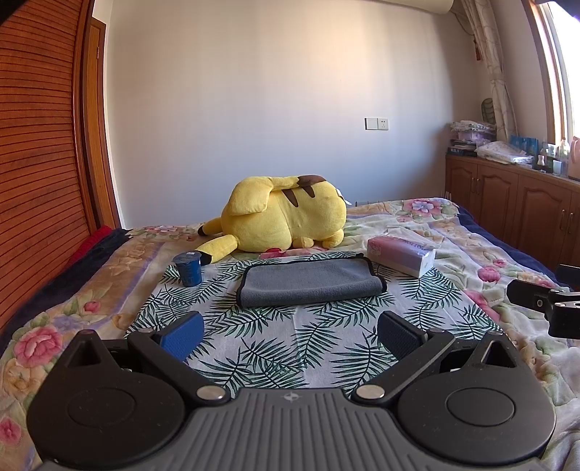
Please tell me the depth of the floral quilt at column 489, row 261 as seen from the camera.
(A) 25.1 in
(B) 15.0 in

(A) 25.1 in

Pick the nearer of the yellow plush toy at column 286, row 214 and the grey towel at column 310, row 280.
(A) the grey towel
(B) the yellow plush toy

(A) the grey towel

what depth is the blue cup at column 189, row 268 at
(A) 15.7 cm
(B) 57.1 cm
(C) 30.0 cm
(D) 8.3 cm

(B) 57.1 cm

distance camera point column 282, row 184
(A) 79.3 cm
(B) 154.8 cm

(A) 79.3 cm

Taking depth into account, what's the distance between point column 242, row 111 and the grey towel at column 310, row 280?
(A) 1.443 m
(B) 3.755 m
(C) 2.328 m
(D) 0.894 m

(A) 1.443 m

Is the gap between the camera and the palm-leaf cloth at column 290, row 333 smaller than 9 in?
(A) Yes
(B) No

(B) No

